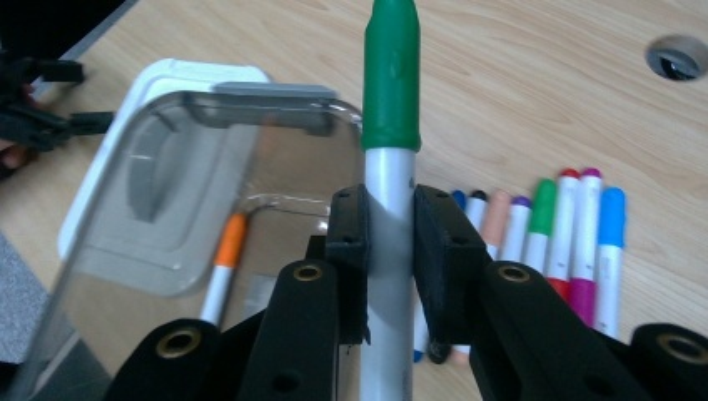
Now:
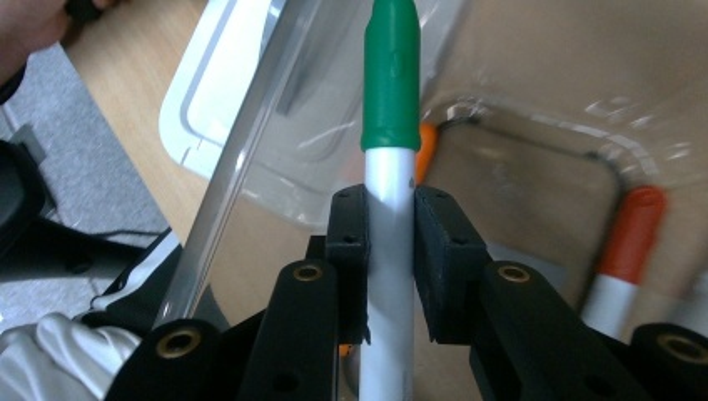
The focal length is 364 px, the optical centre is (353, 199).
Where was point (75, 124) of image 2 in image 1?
out of view
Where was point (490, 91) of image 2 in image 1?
[279, 187]
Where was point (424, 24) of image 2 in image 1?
[238, 153]
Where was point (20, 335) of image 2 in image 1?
out of view
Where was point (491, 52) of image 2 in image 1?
[278, 164]
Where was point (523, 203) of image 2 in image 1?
[304, 252]
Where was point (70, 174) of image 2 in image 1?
out of view
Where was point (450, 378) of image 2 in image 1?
hidden
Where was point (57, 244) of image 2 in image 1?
out of view
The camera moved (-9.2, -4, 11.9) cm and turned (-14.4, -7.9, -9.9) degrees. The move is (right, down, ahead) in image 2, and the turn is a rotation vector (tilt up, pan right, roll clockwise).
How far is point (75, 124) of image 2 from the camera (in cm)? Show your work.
In image 1: out of view, so can't triangulate
Depth ~ 114.7 cm
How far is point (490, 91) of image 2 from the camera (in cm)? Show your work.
In image 1: (279, 187)
Lens distortion: small
Without the rotation = (279, 187) rotated by (14.4, 7.9, 9.9) degrees = (339, 85)
Disparity in x = 339 - 490 = -151 px
Pixels from centre = 339 - 353 = -14 px
Depth = (focal length * move right - pixels from centre * move ahead) / disparity = (364 * (-9.2) - (-14) * 11.9) / (-151) = (-3348.8 - (-166.6)) / (-151) = -3182.2 / (-151) = 21.1 cm
